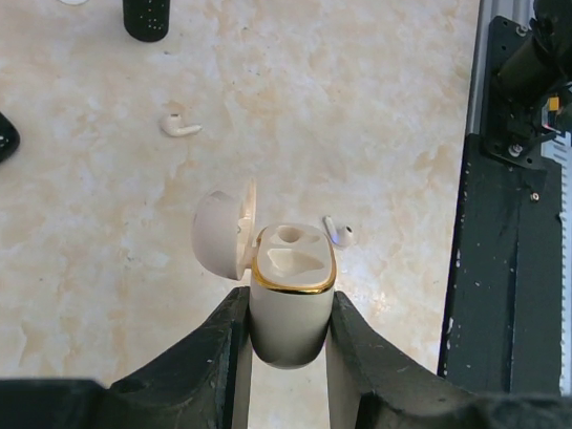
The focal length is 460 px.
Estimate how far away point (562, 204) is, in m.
0.475
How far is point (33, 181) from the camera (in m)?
0.336
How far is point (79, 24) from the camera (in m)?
0.387
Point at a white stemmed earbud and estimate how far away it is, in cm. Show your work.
Position in the image: (173, 128)
Edges: (161, 118), (192, 134)
Apparent size = √((192 − 161)² + (134 − 118)²) = 35 px
Real size ≈ 2.9 cm
Depth = focal length × real size ÷ apparent size = 460 × 2.9 ÷ 35 = 38.1 cm
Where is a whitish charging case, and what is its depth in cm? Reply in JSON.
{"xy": [291, 259], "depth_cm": 12.4}
